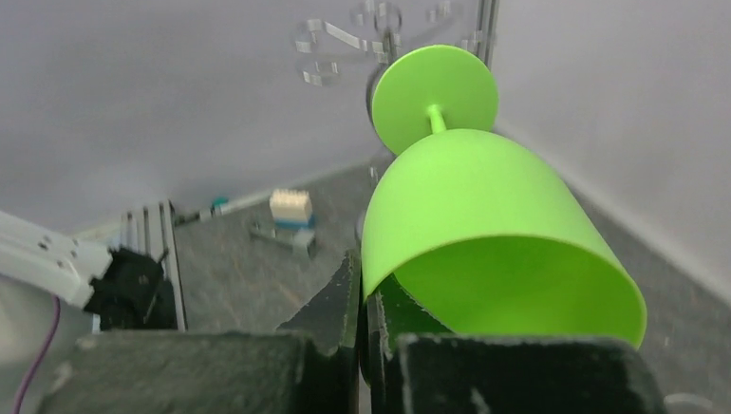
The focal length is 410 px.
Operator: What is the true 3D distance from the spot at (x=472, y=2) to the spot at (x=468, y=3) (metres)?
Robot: 0.009 m.
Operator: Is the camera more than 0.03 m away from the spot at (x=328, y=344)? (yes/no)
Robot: Yes.
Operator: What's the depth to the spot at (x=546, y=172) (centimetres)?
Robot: 12.8 cm.
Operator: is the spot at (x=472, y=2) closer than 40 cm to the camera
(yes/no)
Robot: No.
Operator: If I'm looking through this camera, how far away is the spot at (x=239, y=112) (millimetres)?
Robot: 770 mm.
